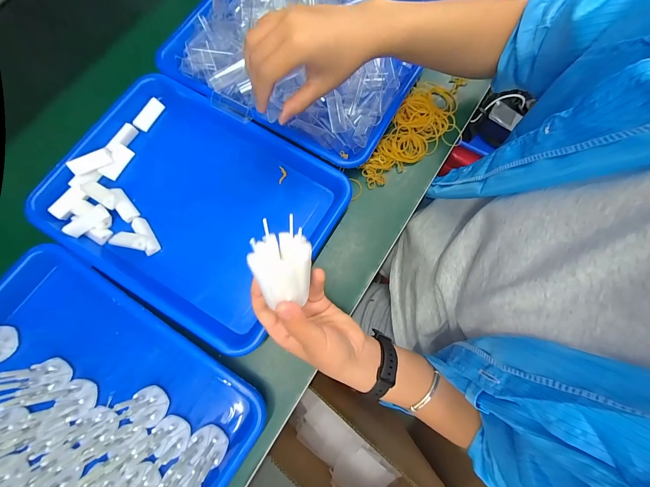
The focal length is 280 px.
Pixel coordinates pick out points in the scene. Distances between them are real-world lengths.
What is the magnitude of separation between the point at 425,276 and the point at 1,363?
523 mm

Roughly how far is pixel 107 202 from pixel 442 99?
18.41 inches

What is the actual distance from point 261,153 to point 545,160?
1.011ft

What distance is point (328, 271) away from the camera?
35.2 cm

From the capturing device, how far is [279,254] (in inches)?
8.50

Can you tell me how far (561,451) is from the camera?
0.164 meters

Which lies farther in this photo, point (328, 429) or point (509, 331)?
point (328, 429)

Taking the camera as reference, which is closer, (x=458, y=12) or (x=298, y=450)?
(x=458, y=12)

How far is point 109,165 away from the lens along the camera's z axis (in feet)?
1.185

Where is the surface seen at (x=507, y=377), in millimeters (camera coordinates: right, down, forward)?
(136, 100, 210)

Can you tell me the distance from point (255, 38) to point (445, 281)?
338mm

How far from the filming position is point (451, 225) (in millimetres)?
433

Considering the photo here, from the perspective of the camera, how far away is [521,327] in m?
0.223

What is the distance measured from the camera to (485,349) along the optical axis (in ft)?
0.796

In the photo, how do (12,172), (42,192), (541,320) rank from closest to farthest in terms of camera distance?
(541,320), (42,192), (12,172)

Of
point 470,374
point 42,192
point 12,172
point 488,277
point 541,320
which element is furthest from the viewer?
point 12,172

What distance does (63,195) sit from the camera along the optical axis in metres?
0.347

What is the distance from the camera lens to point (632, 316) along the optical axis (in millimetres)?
173

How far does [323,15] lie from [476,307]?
0.308 meters

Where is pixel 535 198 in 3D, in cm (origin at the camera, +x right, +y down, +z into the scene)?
(18.4, -4.0, 24.6)

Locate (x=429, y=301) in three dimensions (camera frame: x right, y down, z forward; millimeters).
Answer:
(147, 81, 396)

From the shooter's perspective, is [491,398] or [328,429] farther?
[328,429]
